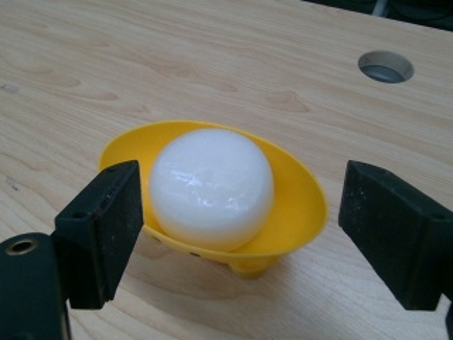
Looking at the picture, what's the actual width of the white soap bar at pixel (211, 176) (centimeters)? Number only.
6.2

How far away from the viewer does the shallow yellow plastic bowl at pixel (296, 218) sit (centimeters)? Number only.
16.5

